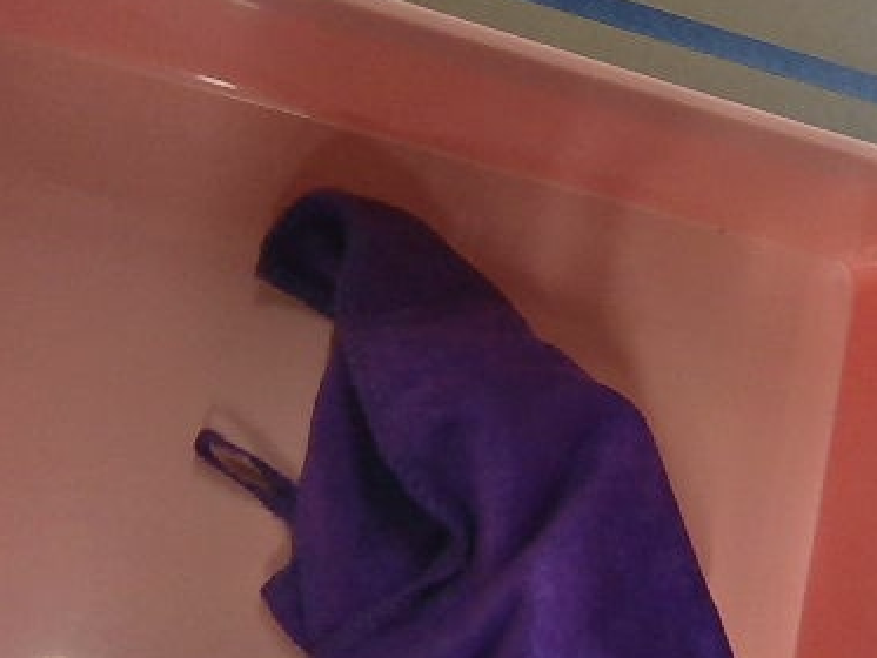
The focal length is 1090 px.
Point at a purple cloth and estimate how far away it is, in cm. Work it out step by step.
Pixel: (490, 579)
Edge pixels: (292, 559), (645, 423)
Apparent span = √((645 - 292)² + (559 - 423)²) = 378 px
Actual span ≈ 10.3 cm
Distance from the camera = focal length · actual span / apparent span = 1090 · 10.3 / 378 = 29.7 cm
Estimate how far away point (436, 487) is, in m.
0.28
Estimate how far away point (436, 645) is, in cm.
27.5
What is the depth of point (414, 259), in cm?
31.2
